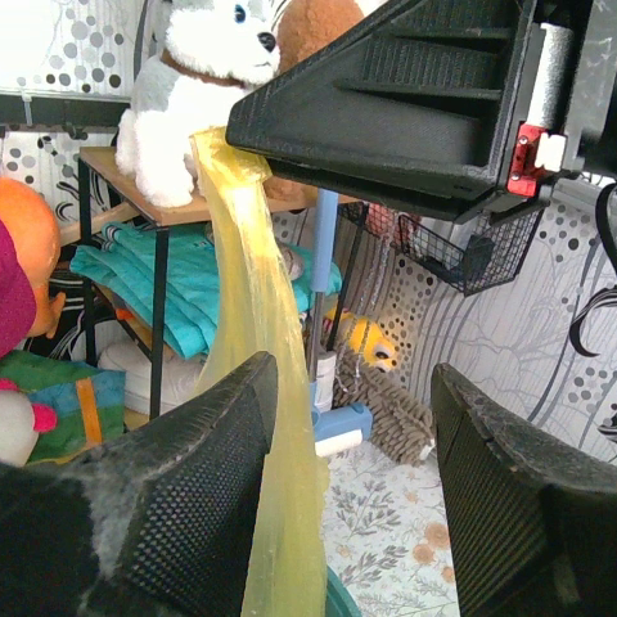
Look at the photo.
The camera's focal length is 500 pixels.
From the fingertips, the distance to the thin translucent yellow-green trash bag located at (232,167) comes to 7.6 cm.
